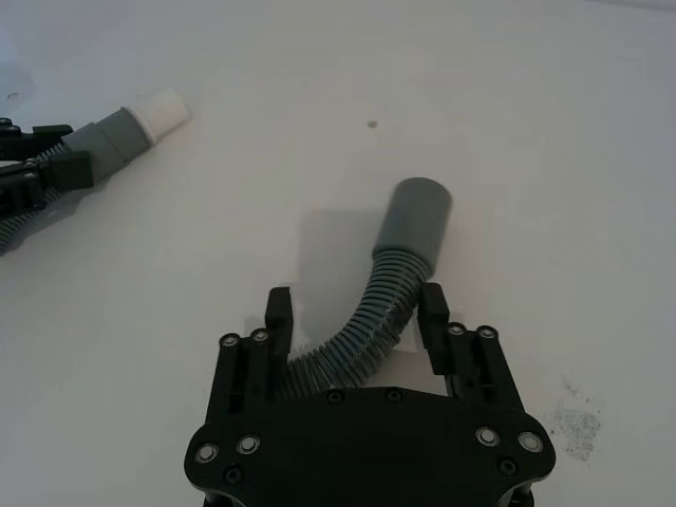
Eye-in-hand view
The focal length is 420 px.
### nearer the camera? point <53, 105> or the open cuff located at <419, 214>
The open cuff located at <419, 214>

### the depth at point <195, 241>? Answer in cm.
Around 19.5 cm

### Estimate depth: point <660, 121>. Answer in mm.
Around 202 mm

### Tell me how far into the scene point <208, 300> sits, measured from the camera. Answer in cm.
Around 18.1 cm

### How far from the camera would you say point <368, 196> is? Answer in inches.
Around 7.8 in

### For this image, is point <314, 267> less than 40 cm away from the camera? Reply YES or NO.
YES

